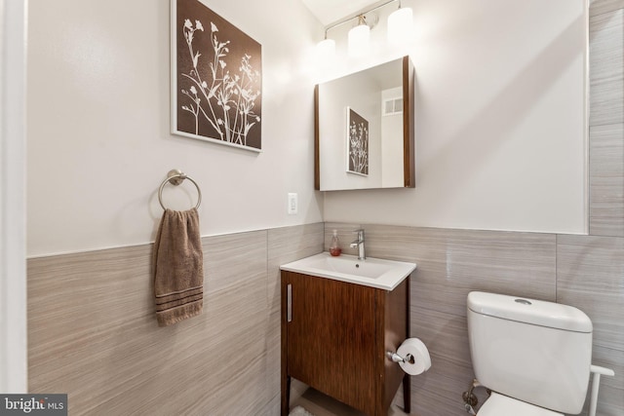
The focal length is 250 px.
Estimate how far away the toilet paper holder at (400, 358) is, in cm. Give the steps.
Endpoints: (386, 356), (414, 358)
Physical span ≈ 13.2 cm
Span in pixels = sqrt((414 - 386)^2 + (358 - 356)^2) = 28 px
Depth = focal length * physical span / span in pixels = 250 * 13.2 / 28 = 117.9 cm
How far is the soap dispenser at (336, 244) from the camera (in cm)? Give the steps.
Endpoints: (333, 230), (339, 256)
Physical span ≈ 17.8 cm
Span in pixels = sqrt((339 - 333)^2 + (256 - 230)^2) = 27 px
Depth = focal length * physical span / span in pixels = 250 * 17.8 / 27 = 164.8 cm
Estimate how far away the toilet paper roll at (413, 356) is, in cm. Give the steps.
Endpoints: (413, 337), (413, 375)
Physical span ≈ 18.0 cm
Span in pixels = 375 - 337 = 38 px
Depth = focal length * physical span / span in pixels = 250 * 18.0 / 38 = 118.4 cm
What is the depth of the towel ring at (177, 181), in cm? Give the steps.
Endpoints: (157, 191), (201, 191)
Physical span ≈ 15.9 cm
Span in pixels = 201 - 157 = 44 px
Depth = focal length * physical span / span in pixels = 250 * 15.9 / 44 = 90.3 cm
